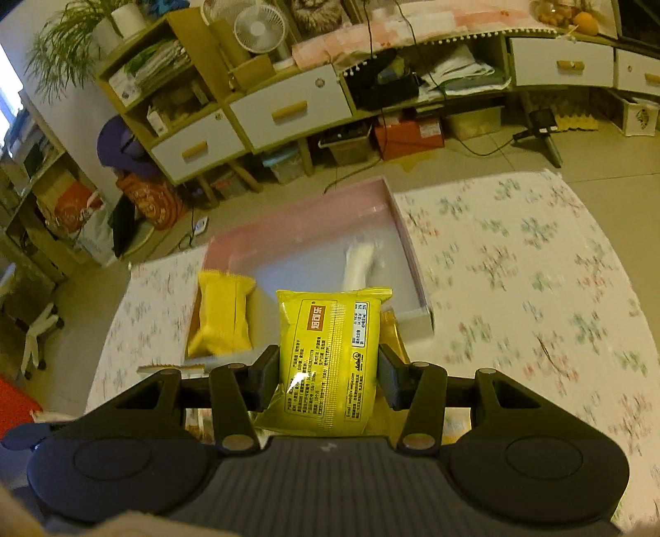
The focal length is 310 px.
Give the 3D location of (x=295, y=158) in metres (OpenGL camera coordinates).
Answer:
(-0.118, 0.457, -1.082)

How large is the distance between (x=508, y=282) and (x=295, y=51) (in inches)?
37.80

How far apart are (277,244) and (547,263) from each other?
1.108 ft

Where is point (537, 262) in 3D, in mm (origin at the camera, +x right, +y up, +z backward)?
(215, 20, -262)

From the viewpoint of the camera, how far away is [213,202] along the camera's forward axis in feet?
4.072

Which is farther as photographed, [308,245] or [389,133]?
[389,133]

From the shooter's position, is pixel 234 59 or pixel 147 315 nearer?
pixel 147 315

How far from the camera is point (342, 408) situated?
0.394 feet

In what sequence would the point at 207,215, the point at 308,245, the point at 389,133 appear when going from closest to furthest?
the point at 308,245, the point at 389,133, the point at 207,215

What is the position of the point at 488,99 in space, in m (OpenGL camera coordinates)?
(0.543, 0.615, -0.801)

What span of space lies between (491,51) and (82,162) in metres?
2.088

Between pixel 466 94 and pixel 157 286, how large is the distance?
96.8cm

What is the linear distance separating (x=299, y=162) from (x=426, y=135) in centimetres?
47.9

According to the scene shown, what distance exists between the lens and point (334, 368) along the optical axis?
0.125 metres

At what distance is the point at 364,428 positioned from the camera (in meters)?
0.121

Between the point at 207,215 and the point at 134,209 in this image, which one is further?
the point at 134,209

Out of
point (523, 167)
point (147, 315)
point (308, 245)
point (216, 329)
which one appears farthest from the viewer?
point (523, 167)

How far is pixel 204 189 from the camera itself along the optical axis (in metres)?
1.178

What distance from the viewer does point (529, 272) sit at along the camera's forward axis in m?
0.260

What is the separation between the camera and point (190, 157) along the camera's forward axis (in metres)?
1.026

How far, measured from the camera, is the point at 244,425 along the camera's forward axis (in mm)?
62

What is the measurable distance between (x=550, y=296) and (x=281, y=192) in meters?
1.044

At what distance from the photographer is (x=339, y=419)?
0.119 metres
